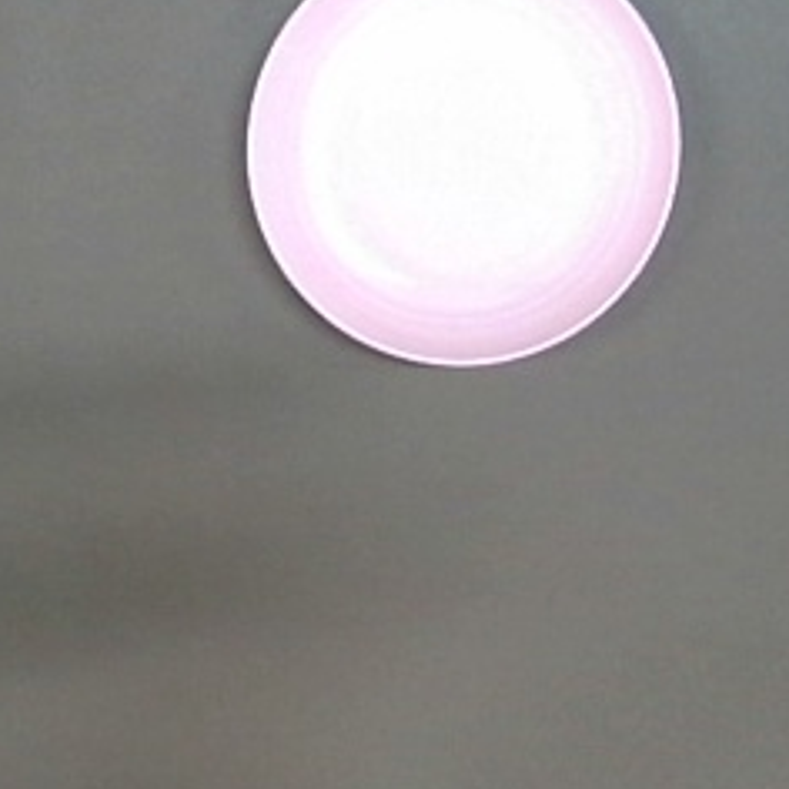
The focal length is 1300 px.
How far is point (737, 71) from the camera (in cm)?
60.6
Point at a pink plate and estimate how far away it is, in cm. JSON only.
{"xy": [466, 111], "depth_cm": 60.2}
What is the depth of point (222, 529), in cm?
64.6
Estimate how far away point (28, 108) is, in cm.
60.8
